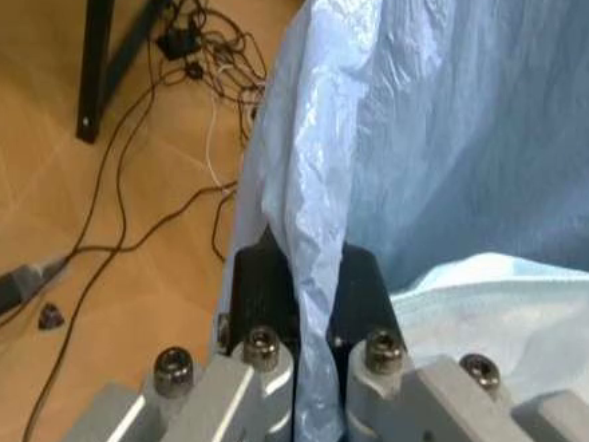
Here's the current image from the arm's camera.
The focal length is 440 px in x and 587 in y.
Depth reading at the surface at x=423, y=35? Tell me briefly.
Maybe 0.15 meters.

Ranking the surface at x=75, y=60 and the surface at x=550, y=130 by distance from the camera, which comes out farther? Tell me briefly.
Probably the surface at x=75, y=60.

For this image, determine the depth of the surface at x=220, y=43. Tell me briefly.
The surface at x=220, y=43 sits about 1.77 meters away.

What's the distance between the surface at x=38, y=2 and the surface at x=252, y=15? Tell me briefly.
That's roughly 0.90 meters.

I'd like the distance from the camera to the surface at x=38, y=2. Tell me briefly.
It's 1.44 meters away.

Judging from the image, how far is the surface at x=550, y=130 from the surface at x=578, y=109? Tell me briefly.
Straight line: 0.01 meters.

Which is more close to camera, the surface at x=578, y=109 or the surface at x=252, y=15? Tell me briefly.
That's the surface at x=578, y=109.

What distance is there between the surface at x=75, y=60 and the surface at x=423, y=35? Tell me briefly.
1.46 meters

